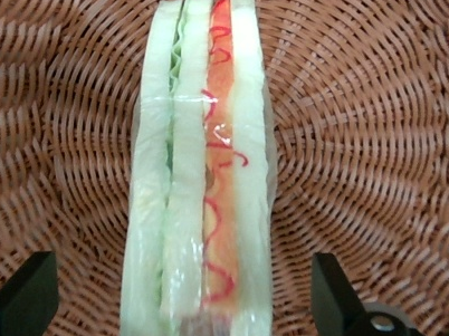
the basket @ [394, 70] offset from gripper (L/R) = right: 0.104m
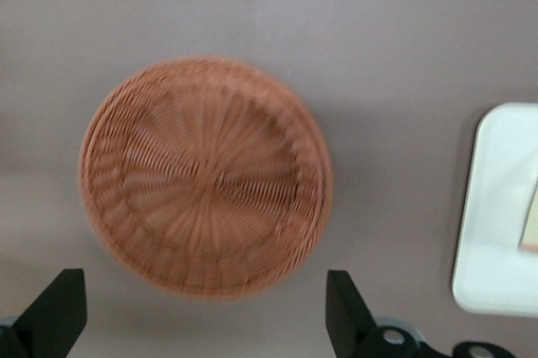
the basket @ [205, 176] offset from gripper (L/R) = left: 0.028m
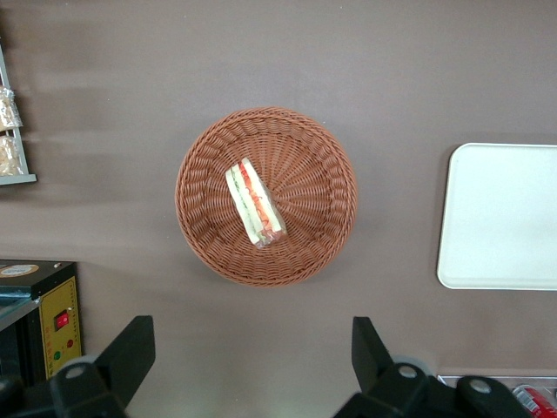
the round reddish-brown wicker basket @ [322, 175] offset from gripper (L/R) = right: 0.086m
